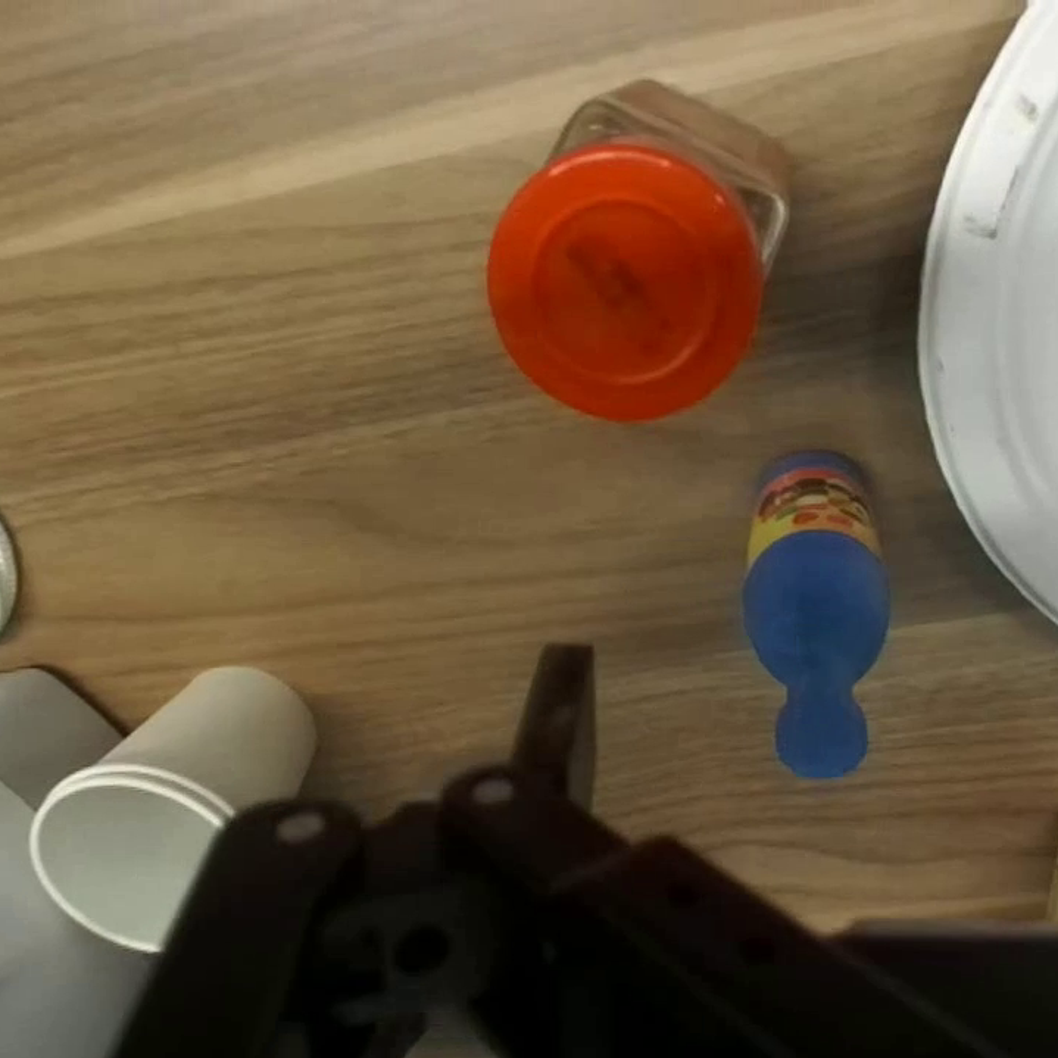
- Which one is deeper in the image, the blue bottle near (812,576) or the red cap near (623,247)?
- the blue bottle
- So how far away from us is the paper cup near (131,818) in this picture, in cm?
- around 30.0 cm
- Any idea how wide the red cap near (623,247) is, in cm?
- around 4.3 cm
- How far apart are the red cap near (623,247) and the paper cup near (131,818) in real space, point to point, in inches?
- around 9.1 in
